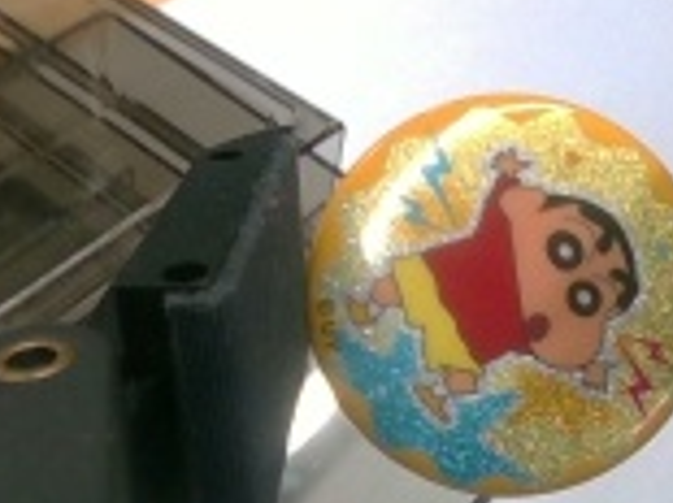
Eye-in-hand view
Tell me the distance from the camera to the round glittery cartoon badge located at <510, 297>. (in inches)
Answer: 3.6 in.
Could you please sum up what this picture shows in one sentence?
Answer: A round, glittery badge with a cartoon character in a red top and yellow shorts sits beside dark gripper-like parts and a see-through, smoky plastic piece, against a pale background.
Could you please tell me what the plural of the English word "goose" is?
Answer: It is "geese".
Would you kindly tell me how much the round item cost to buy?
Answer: Sorry, the photo can't show that.
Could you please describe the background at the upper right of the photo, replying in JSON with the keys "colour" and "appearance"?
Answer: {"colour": "white", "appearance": "plain and bright"}
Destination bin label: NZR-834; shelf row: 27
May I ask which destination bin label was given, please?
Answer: The destination bin label given is NZR-834.
